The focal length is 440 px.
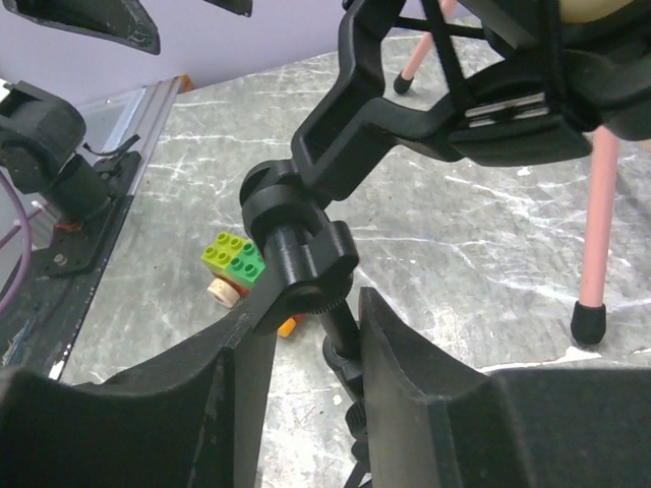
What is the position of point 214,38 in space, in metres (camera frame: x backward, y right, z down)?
(-0.671, -0.170, -0.314)

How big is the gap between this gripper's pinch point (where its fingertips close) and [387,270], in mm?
227

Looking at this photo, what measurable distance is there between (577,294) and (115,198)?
500 mm

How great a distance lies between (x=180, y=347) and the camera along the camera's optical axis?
0.306ft

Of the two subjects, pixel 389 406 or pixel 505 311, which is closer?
pixel 389 406

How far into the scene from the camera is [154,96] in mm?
710

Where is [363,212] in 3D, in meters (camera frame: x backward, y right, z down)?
(-0.420, 0.036, -0.029)

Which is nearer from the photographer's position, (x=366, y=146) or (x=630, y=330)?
(x=366, y=146)

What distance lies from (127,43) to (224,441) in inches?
9.37

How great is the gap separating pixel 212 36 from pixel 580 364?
647mm

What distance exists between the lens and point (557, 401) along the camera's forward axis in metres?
0.03

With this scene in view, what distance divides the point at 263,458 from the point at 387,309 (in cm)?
22.9

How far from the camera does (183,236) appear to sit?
1.550 ft

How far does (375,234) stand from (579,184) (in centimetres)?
17.8

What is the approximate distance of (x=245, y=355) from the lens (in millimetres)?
100

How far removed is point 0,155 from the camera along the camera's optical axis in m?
0.43

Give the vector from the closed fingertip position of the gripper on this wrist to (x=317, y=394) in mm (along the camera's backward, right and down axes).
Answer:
(-169, -2, 91)

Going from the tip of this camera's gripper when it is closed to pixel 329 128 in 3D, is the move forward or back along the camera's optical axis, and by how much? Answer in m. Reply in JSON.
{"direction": "back", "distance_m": 0.055}

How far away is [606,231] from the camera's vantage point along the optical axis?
0.26 meters

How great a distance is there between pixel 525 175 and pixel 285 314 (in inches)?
14.31

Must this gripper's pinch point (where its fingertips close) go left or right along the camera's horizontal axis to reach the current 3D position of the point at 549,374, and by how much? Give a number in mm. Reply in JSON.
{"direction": "right", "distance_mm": 20}

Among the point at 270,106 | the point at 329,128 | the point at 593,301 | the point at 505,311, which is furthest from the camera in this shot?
the point at 270,106

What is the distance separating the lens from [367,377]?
111mm

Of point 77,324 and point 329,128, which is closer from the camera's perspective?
point 329,128

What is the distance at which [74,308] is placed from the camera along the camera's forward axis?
446 millimetres

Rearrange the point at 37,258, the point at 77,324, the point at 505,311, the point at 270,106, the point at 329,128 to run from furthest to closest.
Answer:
the point at 270,106 → the point at 37,258 → the point at 77,324 → the point at 505,311 → the point at 329,128

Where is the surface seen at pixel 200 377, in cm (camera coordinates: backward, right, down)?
(-7.4, -2.1, 2.2)
